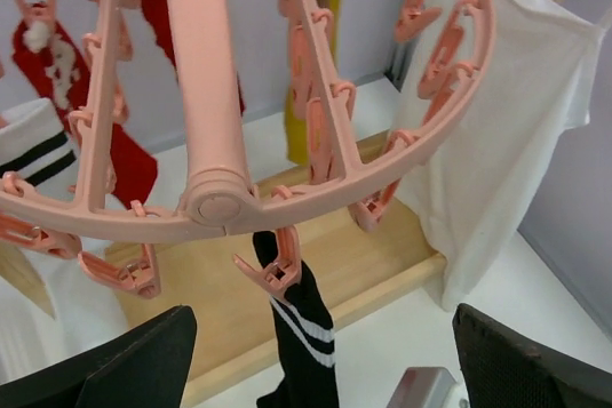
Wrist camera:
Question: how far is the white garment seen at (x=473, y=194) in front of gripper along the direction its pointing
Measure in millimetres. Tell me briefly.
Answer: Still 303 millimeters.

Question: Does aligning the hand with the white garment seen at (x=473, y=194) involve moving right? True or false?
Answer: True.

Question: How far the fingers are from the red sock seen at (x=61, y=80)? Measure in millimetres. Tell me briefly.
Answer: That's about 356 millimeters.

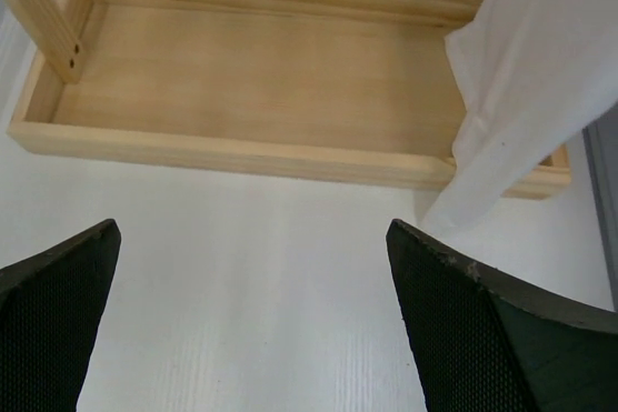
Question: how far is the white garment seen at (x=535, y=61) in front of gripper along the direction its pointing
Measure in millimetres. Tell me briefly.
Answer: Still 194 millimeters.

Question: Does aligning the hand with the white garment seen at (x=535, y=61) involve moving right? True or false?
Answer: True.

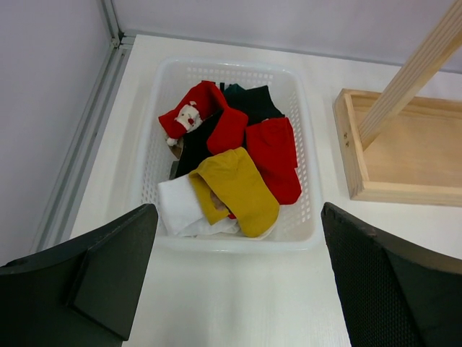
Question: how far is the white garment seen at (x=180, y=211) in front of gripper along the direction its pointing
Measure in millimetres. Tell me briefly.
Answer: Still 144 millimeters.

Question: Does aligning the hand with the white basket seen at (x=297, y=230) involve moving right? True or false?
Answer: True.

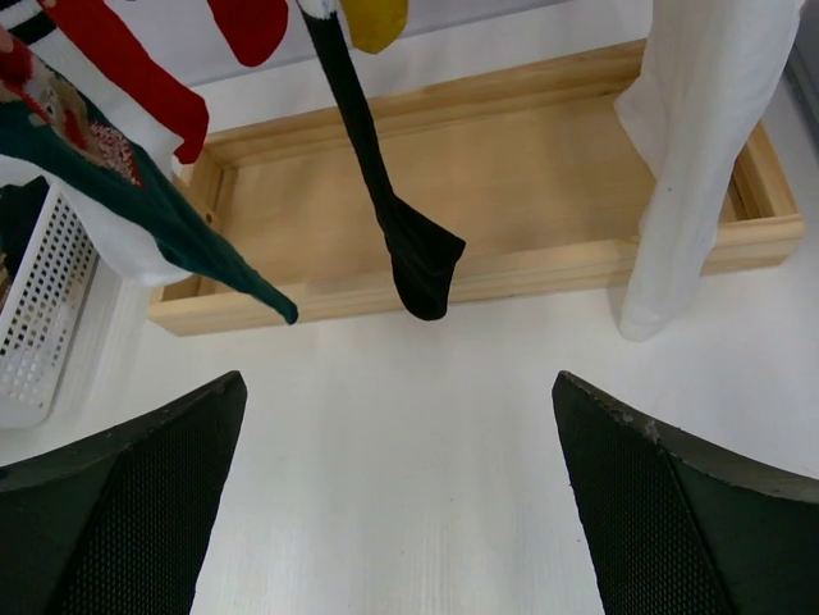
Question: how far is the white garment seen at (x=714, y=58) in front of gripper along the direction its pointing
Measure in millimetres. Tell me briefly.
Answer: Still 139 millimeters.

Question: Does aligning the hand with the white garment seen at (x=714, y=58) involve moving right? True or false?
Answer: True.

